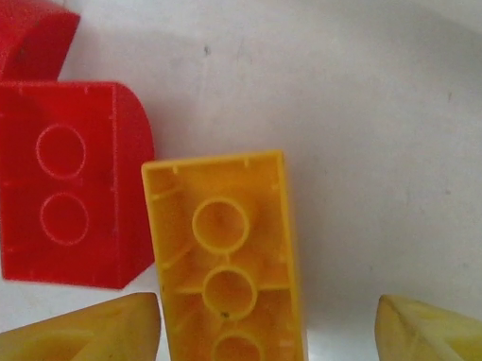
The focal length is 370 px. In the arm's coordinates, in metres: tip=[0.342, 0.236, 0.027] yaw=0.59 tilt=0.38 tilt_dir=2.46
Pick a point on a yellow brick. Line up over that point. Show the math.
Yellow brick: at (228, 320)
Going straight down, the gripper lands at: (269, 312)
Offset right in the image ≈ -0.009 m
Offset up in the image ≈ 0.000 m
Image right, in the arm's axes = (cos(yaw), sin(yaw)) = (cos(0.59), sin(0.59)) = (0.831, 0.556)
Image up, in the arm's axes = (-sin(yaw), cos(yaw)) = (-0.556, 0.831)
Move = offset right · image right + offset up · image up = -0.009 · (0.831, 0.556) + 0.000 · (-0.556, 0.831) = (-0.007, -0.005) m
Target = tip + move = (0.342, 0.236) + (-0.007, -0.005) = (0.335, 0.231) m
Length of the move = √((-0.007)² + (-0.005)²) = 0.009 m
Lined up before the move (within 0.02 m)? 0.009 < 0.02, so yes
